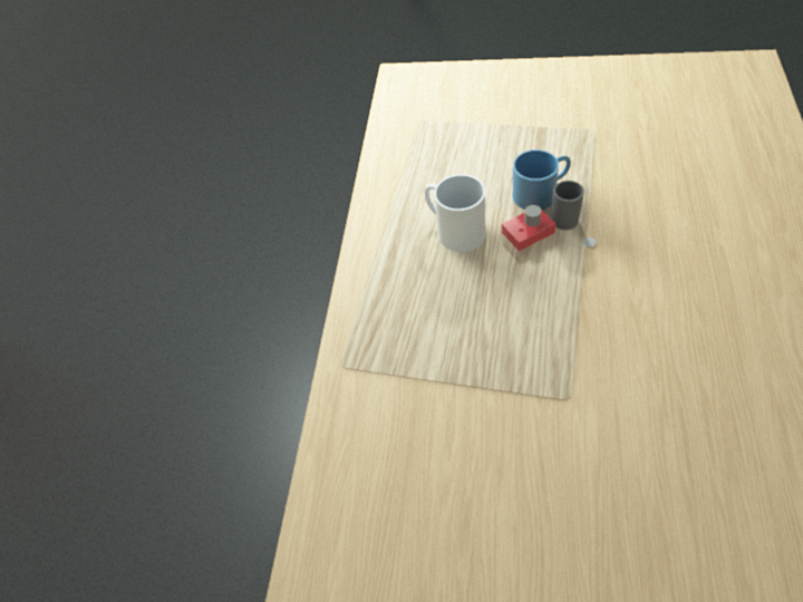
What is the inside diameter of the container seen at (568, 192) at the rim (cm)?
5
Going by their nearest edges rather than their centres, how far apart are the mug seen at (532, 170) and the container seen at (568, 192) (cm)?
2
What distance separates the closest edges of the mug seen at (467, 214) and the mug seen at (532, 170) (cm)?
8
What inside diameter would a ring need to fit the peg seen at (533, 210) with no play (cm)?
3
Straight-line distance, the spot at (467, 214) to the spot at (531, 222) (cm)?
13
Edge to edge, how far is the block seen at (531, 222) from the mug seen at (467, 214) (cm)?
3
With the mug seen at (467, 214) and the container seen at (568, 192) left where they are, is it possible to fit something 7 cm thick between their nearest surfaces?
yes
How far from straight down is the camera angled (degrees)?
37
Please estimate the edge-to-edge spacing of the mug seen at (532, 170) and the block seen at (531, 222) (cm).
1
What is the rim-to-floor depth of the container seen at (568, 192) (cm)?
7
